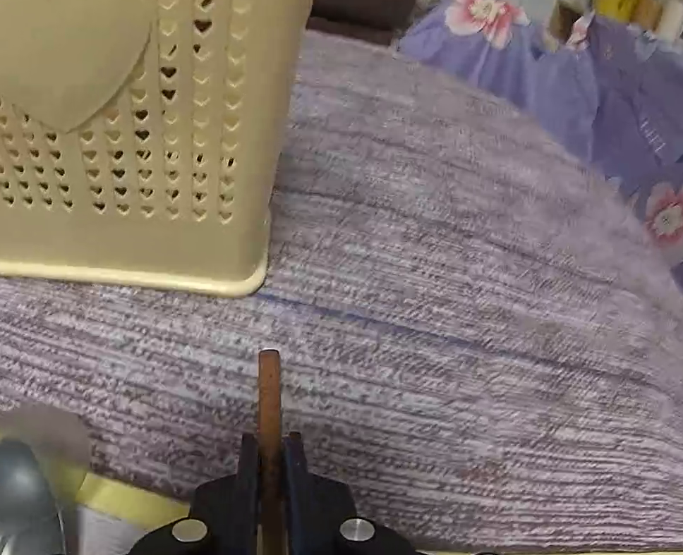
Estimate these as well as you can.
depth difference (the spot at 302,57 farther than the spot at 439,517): 27.6 centimetres
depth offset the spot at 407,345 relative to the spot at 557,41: -47.3 centimetres
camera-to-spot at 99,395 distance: 12.4 centimetres
